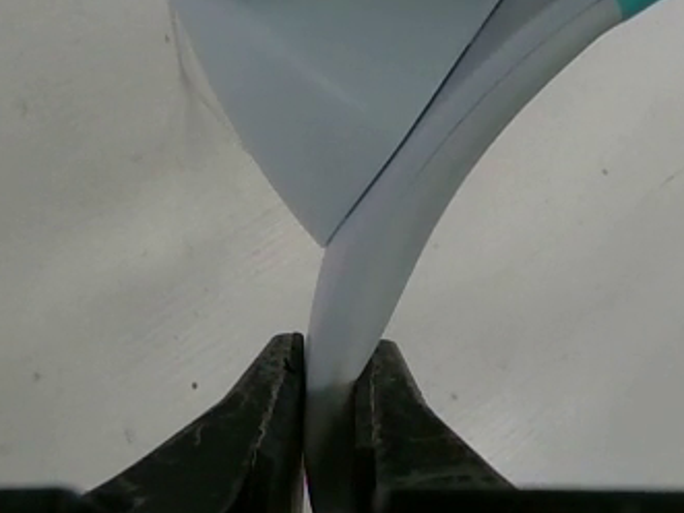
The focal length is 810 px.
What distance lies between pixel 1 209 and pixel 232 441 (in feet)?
0.944

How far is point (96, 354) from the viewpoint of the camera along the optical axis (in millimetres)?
343

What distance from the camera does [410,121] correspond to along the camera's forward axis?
0.358 feet

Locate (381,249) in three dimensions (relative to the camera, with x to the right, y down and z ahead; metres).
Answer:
(0.006, -0.001, 0.116)

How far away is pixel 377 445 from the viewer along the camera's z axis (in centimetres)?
9.3

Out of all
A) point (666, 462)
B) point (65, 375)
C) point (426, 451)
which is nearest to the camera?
point (426, 451)

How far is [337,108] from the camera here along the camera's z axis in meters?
0.112

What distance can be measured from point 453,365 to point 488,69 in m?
0.284

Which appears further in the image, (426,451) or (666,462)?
(666,462)

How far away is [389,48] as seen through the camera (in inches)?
4.32

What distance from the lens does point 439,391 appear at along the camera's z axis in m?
0.373

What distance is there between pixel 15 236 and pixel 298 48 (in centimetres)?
27.0

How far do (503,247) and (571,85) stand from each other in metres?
0.101

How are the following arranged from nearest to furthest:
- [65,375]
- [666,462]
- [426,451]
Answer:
[426,451], [65,375], [666,462]

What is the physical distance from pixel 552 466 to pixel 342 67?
0.310 meters

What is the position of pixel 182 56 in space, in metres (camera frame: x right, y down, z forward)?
(-0.074, -0.093, 0.382)

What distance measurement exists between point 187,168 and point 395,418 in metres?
0.285

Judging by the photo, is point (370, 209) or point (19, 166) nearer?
point (370, 209)

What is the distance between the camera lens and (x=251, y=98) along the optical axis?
122 millimetres

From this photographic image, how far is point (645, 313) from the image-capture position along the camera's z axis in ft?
1.335

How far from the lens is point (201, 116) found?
378mm

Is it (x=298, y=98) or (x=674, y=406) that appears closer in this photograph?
(x=298, y=98)

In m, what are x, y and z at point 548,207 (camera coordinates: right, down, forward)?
(0.105, -0.025, 0.408)
